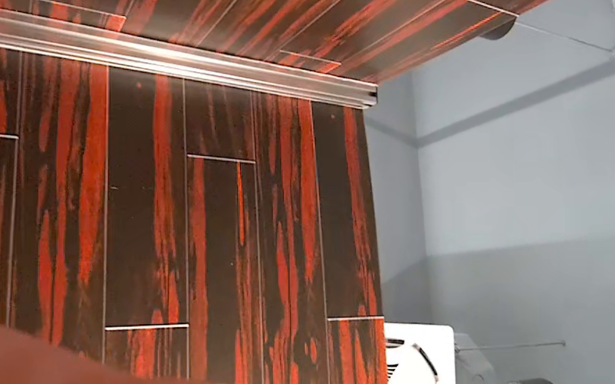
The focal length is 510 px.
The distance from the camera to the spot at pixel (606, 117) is 266.3cm.
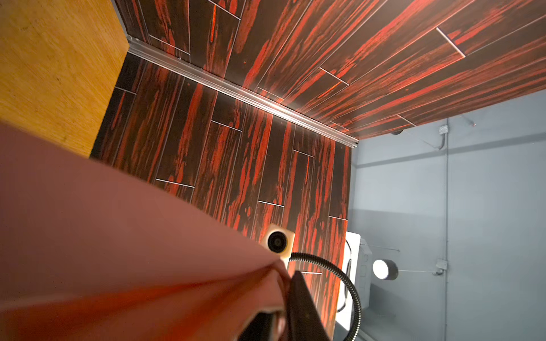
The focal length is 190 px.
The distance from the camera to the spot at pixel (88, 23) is 37.3cm.
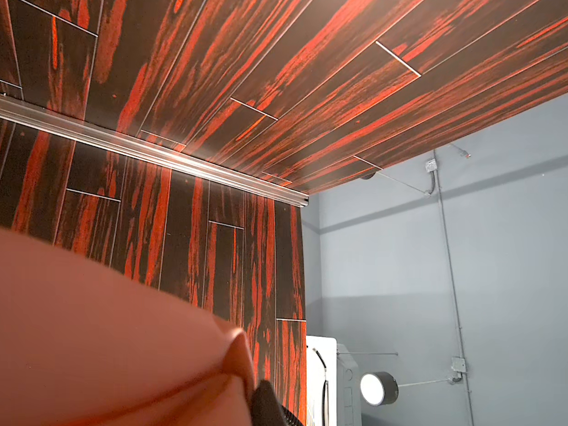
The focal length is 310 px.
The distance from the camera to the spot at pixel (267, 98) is 57.0cm.
